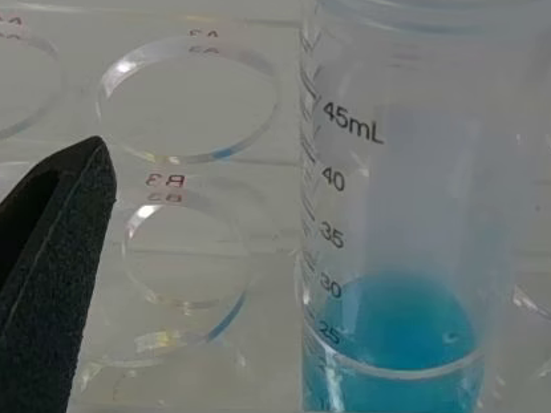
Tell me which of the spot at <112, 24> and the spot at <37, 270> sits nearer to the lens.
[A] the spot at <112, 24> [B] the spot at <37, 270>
[B]
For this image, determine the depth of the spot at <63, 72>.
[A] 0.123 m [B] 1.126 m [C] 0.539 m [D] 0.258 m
[D]
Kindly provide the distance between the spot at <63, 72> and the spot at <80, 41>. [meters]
0.014 m
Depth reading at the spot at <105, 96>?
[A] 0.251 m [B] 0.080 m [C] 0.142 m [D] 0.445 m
[A]
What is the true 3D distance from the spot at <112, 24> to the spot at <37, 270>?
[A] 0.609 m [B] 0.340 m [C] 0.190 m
[C]
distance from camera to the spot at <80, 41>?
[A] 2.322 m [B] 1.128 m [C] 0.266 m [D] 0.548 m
[C]
